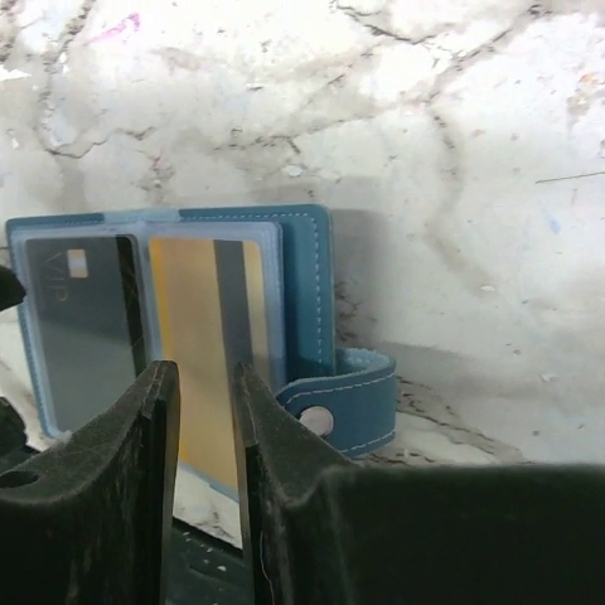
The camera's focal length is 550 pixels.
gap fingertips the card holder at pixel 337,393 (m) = 0.036
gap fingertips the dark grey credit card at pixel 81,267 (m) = 0.085
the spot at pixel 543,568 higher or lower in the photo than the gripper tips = lower
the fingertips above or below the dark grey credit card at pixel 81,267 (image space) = below
